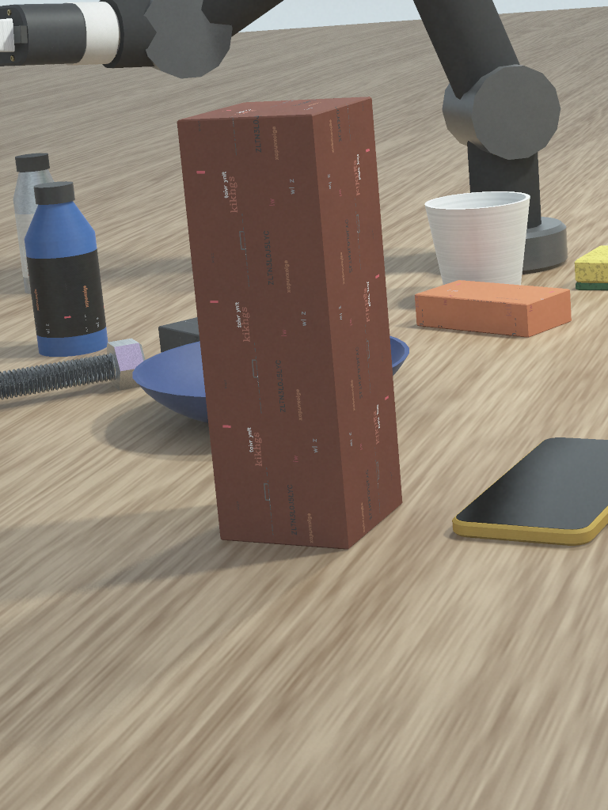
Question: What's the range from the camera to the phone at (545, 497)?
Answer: 0.89 m.

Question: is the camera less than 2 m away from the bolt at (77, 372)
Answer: Yes.

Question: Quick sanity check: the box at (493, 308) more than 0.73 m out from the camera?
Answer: Yes.

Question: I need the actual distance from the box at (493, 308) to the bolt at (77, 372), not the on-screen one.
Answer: 0.31 m.

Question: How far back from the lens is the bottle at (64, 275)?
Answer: 1.32 m.

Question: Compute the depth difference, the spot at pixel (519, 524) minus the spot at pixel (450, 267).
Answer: -0.53 m.

